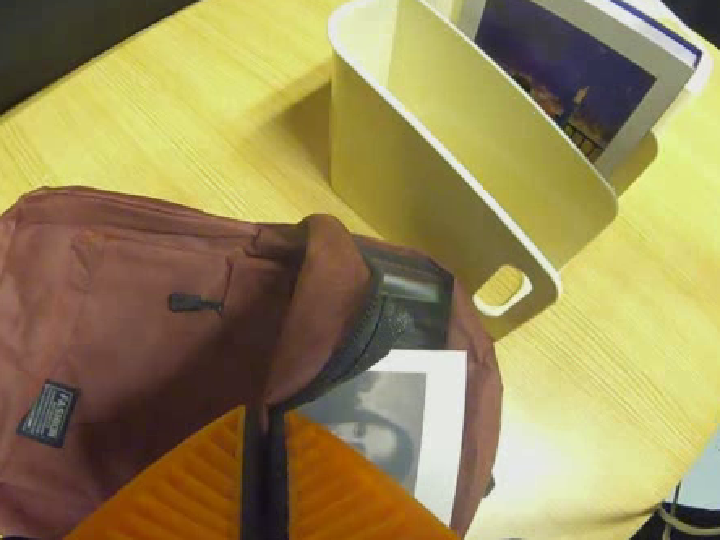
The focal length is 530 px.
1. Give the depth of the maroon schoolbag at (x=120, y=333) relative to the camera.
308 millimeters.
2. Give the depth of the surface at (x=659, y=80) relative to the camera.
253 millimeters.
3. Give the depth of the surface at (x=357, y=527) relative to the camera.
93 millimeters.
